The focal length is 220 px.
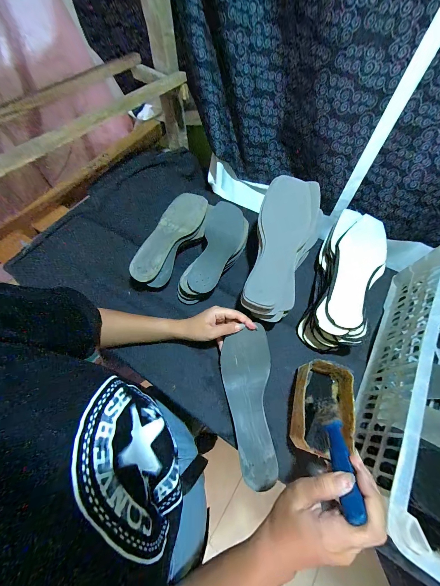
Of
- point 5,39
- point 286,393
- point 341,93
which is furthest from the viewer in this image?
point 5,39

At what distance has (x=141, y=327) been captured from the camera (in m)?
0.381

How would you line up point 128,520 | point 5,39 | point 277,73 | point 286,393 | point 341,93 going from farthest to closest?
point 5,39 → point 277,73 → point 341,93 → point 286,393 → point 128,520

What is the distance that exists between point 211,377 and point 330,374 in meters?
0.204

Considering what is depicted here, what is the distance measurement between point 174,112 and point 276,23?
341mm

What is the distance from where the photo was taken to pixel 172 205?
0.511m

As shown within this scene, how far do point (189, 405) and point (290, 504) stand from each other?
0.202 meters

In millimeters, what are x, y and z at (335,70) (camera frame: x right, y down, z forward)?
(214, -413, 410)

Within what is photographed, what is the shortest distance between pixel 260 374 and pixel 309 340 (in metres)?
0.115

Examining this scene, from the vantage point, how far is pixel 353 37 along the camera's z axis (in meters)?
0.370

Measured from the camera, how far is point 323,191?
0.584 metres

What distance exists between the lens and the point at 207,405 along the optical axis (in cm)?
37.1

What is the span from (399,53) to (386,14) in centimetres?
5.8

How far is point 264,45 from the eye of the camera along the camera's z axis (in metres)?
0.485

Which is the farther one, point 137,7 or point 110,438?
point 137,7

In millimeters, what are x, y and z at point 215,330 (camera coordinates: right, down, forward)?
(-8, 62, 363)

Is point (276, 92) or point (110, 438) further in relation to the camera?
point (276, 92)

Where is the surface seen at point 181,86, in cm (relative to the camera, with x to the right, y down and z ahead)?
(-9.9, -52.7, 56.4)

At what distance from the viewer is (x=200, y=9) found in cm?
48.8

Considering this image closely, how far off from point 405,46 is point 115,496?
0.714m

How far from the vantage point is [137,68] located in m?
0.594

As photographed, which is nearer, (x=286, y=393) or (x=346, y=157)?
(x=286, y=393)

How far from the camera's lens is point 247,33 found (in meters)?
0.470
